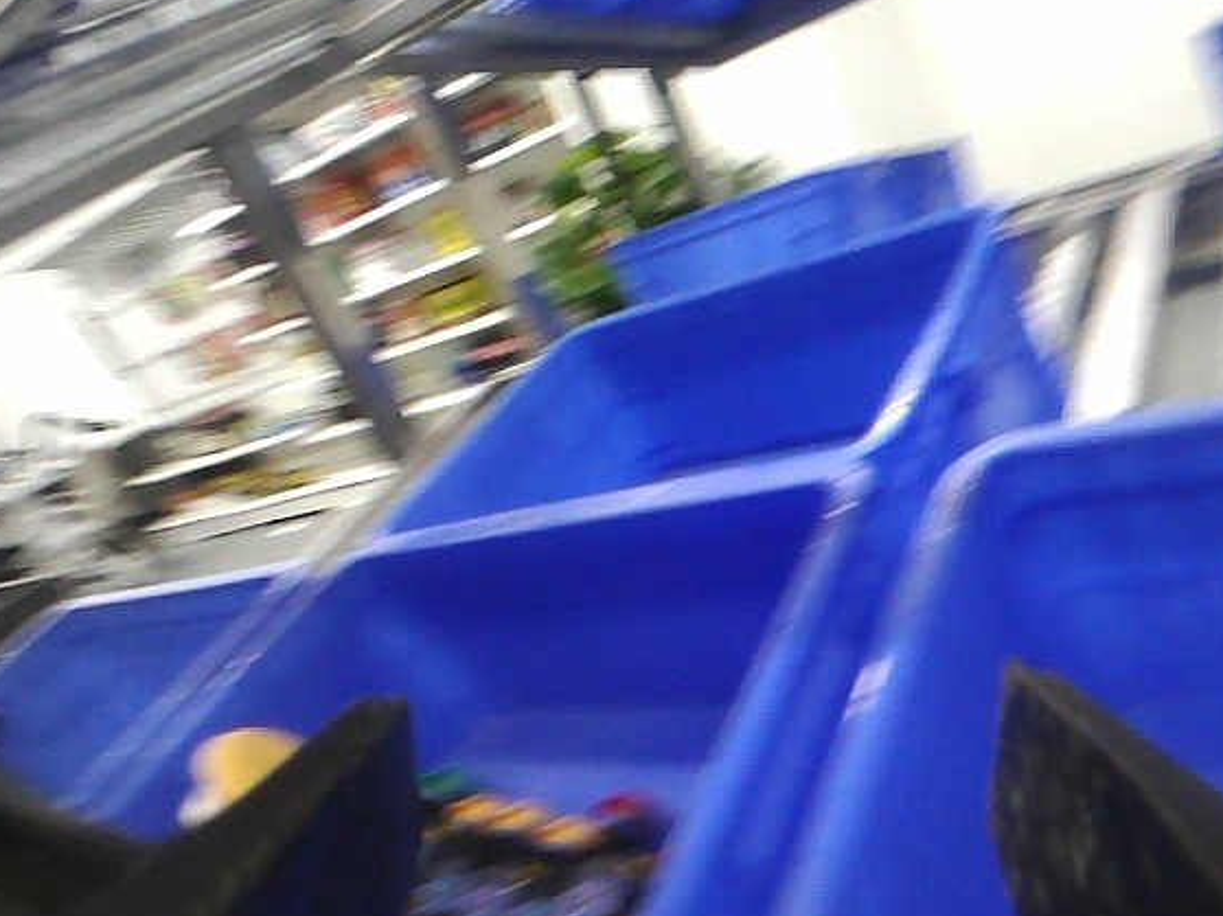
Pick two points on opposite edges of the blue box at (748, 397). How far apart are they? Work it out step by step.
Real size ≈ 45.2 cm
Edge pixels: (408, 498), (1020, 317)
Size in the image = sqrt((1020 - 408)^2 + (498 - 317)^2) = 638 px
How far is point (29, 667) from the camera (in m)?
1.02
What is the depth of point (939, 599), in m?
0.41
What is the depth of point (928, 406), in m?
0.57
